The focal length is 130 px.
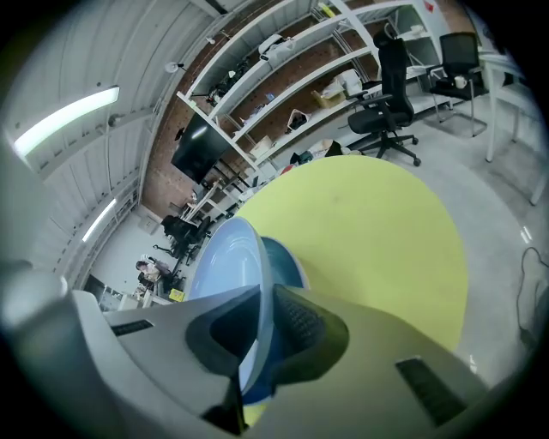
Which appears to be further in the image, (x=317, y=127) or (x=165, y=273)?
(x=165, y=273)

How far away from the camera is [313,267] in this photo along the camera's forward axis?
0.557 feet

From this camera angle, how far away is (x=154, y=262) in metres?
2.26

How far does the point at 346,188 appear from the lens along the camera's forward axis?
0.694 ft

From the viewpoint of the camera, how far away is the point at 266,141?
1.56 metres

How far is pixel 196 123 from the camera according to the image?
140.0cm

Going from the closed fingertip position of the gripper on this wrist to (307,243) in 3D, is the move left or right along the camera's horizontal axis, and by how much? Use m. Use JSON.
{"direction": "right", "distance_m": 0.065}

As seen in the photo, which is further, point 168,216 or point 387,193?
point 168,216

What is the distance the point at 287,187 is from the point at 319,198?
135 millimetres

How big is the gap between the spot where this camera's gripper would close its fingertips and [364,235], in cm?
13.8

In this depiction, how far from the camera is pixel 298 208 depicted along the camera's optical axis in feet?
0.88

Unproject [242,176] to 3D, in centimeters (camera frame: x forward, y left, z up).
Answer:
(250.5, 57.7, 92.5)

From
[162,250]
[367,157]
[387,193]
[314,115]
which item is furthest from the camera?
[162,250]

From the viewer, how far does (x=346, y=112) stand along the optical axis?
1380mm

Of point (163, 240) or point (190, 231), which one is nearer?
point (190, 231)

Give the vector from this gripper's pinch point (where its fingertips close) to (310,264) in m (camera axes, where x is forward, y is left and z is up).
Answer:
(0.068, -0.064, -0.007)

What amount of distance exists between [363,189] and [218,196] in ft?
10.15

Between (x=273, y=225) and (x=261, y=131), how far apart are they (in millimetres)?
2114

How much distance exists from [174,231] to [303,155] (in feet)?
8.66

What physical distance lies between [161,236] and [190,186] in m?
2.74

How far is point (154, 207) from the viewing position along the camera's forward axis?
362.5 cm

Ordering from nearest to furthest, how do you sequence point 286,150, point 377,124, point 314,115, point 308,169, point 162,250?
point 308,169 < point 377,124 < point 314,115 < point 286,150 < point 162,250

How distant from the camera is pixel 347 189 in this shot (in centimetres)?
20.9

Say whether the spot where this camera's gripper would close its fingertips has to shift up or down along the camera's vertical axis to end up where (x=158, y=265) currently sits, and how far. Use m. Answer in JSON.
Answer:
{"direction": "down", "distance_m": 0.917}

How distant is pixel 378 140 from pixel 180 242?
438.9cm

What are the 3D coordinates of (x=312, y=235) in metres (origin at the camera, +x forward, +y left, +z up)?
(0.203, -0.067, -0.022)

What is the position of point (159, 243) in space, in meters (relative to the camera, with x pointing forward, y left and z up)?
(3.780, 4.016, -0.793)
